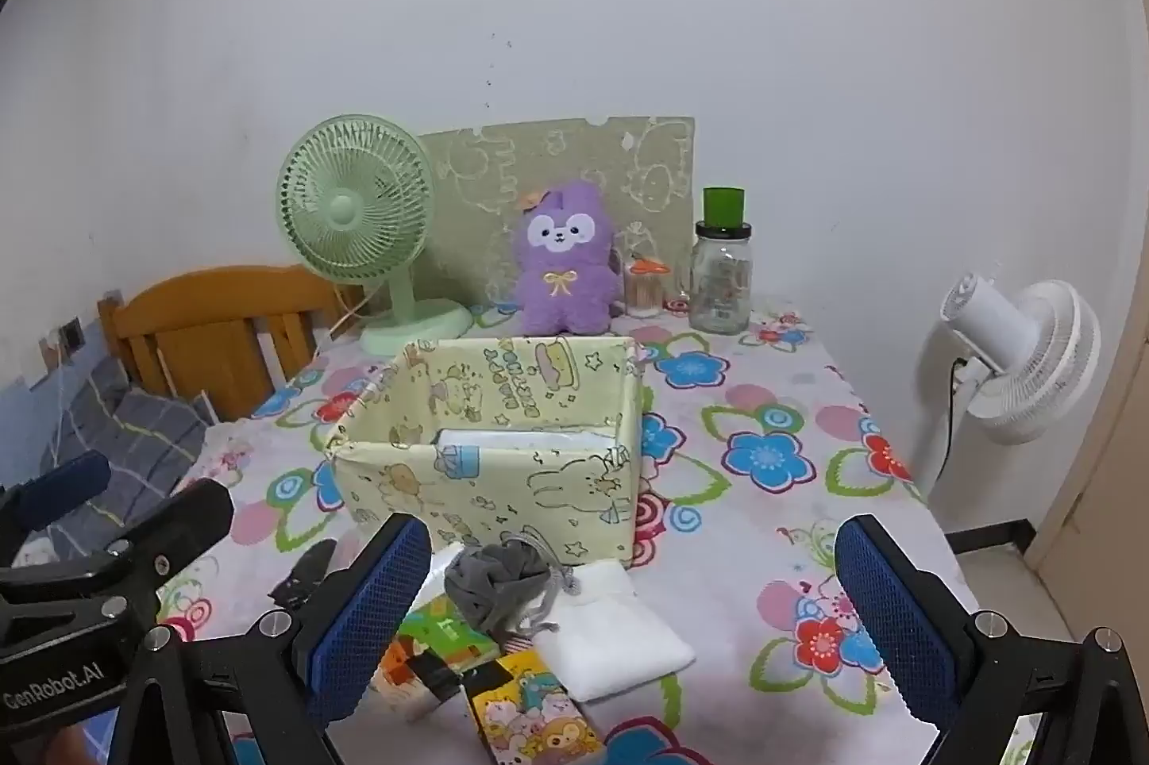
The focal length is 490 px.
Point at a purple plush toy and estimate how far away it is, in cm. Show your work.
Pixel: (566, 285)
Edges: (518, 258), (609, 256)
Size in the image = sqrt((609 - 518)^2 + (258 - 256)^2) = 91 px
Actual size ≈ 12.3 cm
Depth = focal length * actual size / size in the image = 490 * 12.3 / 91 = 66.2 cm
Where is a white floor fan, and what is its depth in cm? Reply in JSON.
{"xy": [1034, 346], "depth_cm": 55.2}
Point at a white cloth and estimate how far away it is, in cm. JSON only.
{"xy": [611, 643], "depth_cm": 22.4}
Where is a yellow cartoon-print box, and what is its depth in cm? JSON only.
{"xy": [474, 493], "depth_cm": 27.0}
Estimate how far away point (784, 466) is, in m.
0.391
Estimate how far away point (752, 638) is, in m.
0.251
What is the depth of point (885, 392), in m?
0.829
